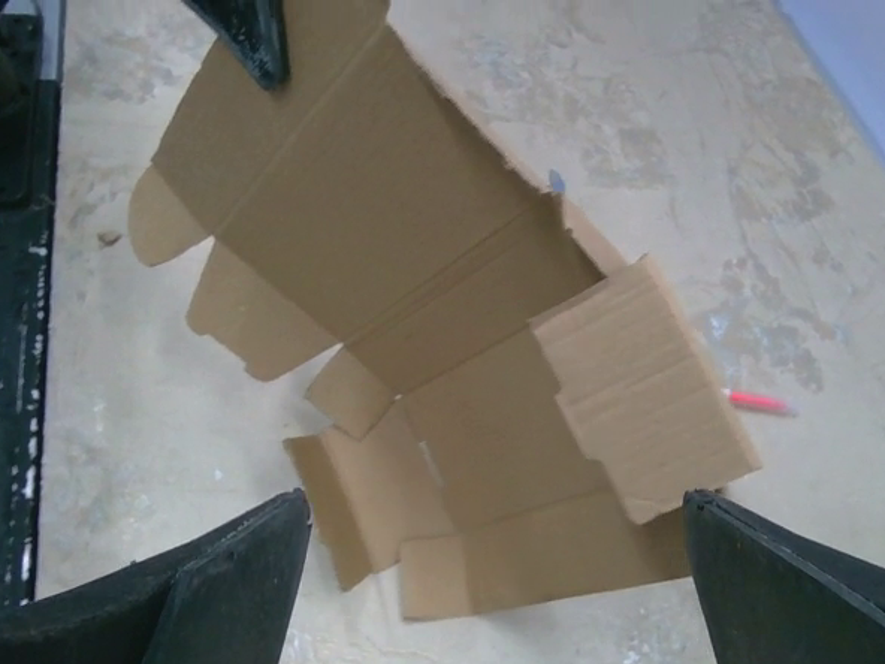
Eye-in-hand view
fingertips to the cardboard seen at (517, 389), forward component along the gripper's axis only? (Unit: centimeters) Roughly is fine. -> ~11cm
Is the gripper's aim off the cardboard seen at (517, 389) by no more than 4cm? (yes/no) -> no
